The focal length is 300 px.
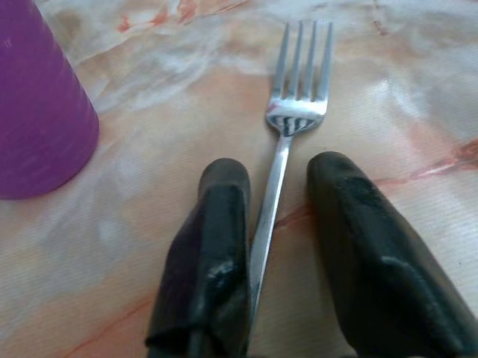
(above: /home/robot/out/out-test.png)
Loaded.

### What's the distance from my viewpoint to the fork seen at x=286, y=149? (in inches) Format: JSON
{"estimate_in": 4.7}

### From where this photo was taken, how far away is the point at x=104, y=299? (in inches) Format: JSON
{"estimate_in": 3.5}

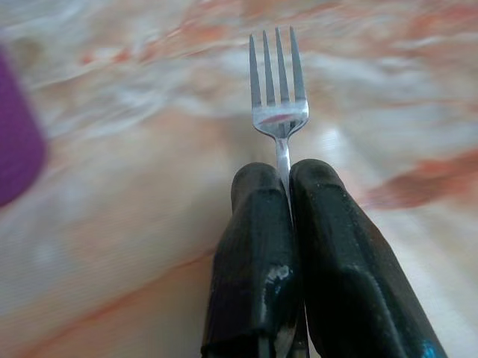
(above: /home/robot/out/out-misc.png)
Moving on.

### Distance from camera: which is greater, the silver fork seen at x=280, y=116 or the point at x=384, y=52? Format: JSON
{"estimate": "point at x=384, y=52"}

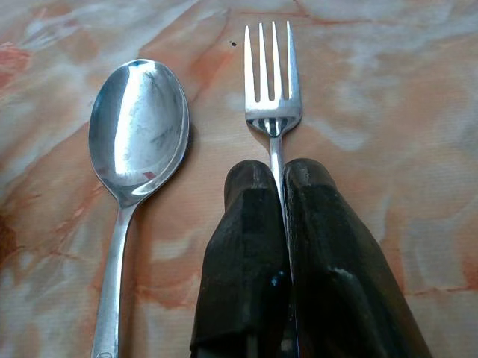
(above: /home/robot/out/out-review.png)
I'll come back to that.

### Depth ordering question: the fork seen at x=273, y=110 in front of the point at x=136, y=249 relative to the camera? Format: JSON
{"estimate": false}

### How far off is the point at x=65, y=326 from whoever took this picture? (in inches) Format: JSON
{"estimate_in": 3.5}

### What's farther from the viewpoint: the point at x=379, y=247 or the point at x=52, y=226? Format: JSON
{"estimate": "point at x=52, y=226"}

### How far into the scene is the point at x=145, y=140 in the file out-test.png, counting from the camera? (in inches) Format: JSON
{"estimate_in": 4.7}

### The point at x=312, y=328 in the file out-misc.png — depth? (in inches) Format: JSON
{"estimate_in": 2.5}

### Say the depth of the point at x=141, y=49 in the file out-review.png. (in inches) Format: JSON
{"estimate_in": 6.1}

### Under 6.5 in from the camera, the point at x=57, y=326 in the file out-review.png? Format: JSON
{"estimate": true}

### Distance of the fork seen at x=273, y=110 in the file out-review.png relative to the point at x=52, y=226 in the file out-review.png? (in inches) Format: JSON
{"estimate_in": 3.7}

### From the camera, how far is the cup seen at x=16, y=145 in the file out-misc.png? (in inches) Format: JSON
{"estimate_in": 4.2}

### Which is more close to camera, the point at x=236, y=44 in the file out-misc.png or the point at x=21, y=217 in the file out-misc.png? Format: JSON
{"estimate": "point at x=21, y=217 in the file out-misc.png"}

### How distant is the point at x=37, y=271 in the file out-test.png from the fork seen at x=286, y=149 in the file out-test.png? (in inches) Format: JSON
{"estimate_in": 3.8}

